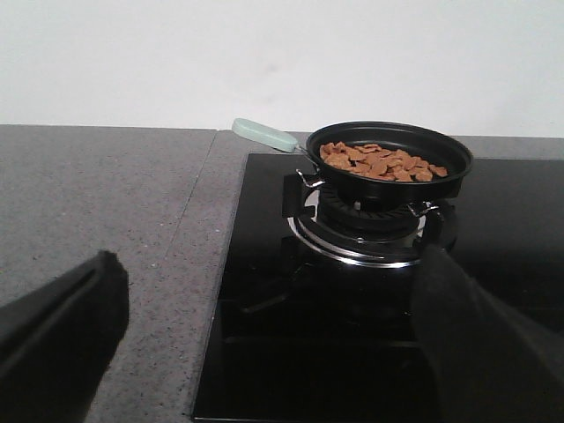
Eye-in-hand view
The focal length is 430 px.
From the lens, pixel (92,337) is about 8.4 cm away.
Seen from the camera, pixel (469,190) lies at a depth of 55.5 cm.
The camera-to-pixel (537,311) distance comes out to 36.4 cm.
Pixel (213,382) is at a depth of 29.8 cm.
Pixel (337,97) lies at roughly 69.9 cm from the camera.
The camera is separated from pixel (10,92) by 69.3 cm.
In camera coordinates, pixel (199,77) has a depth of 68.1 cm.
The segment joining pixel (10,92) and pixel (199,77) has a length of 30.4 cm.
